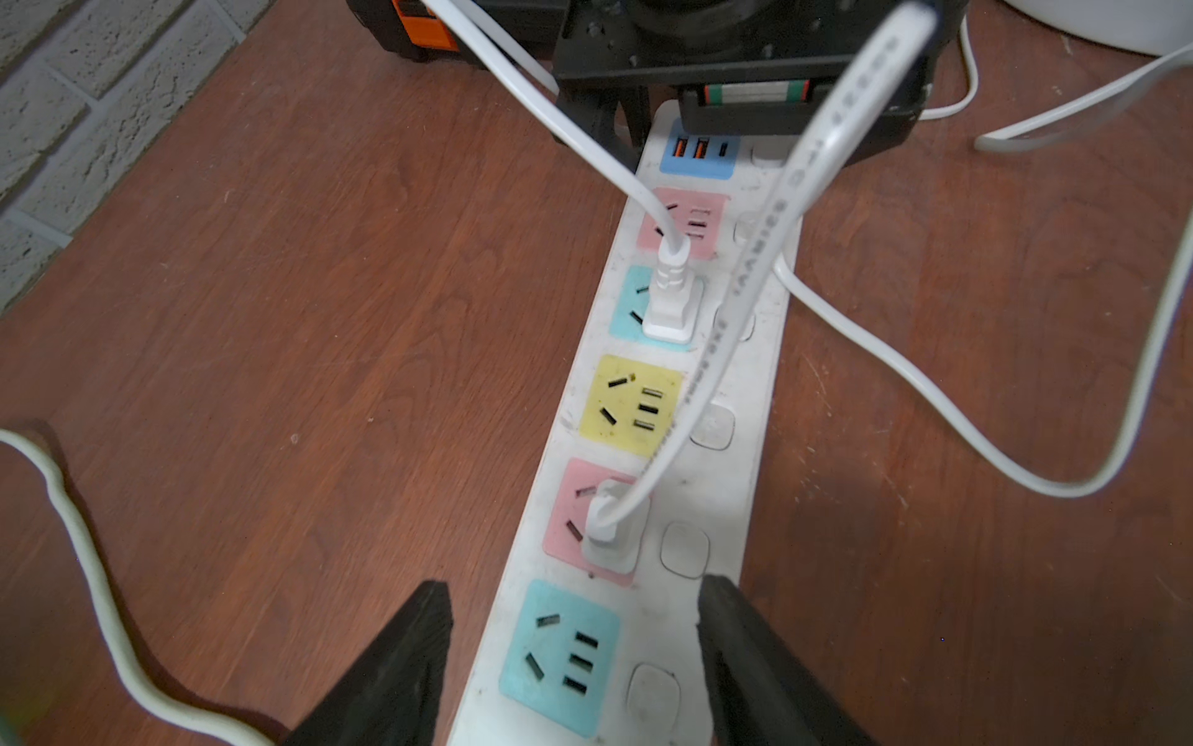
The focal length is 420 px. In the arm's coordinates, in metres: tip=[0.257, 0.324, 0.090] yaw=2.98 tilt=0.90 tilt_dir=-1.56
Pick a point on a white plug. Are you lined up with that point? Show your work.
White plug: pixel (611, 545)
Spot straight below the gripper: (617, 593)
Gap right in the image ~ -0.001 m
Gap up in the image ~ 0.014 m
Image right, in the arm's axes = (cos(yaw), sin(yaw)) = (cos(2.98), sin(2.98)) = (-0.987, 0.161)
Image up, in the arm's axes = (-sin(yaw), cos(yaw)) = (-0.161, -0.987)
Move = gap right * image right + gap up * image up = -0.001 * (-0.987, 0.161) + 0.014 * (-0.161, -0.987) = (-0.001, -0.014) m
Goal = tip + move = (0.257, 0.324) + (-0.001, -0.014) = (0.256, 0.310) m
Distance to move = sqrt((-0.001)**2 + (-0.014)**2) = 0.014 m
Lined up (within 0.02 m)? 0.014 < 0.02, so yes
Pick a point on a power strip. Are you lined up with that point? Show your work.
Power strip: pixel (586, 666)
Spot straight below the gripper: (617, 593)
Gap right in the image ~ -0.011 m
Gap up in the image ~ -0.021 m
Image right, in the arm's axes = (cos(yaw), sin(yaw)) = (cos(2.98), sin(2.98)) = (-0.987, 0.161)
Image up, in the arm's axes = (-sin(yaw), cos(yaw)) = (-0.161, -0.987)
Move = gap right * image right + gap up * image up = -0.011 * (-0.987, 0.161) + (-0.021) * (-0.161, -0.987) = (0.014, 0.019) m
Goal = tip + move = (0.257, 0.324) + (0.014, 0.019) = (0.271, 0.343) m
Distance to move = sqrt(0.014**2 + 0.019**2) = 0.024 m
Lined up (within 0.02 m)? 0.024 >= 0.02, so no
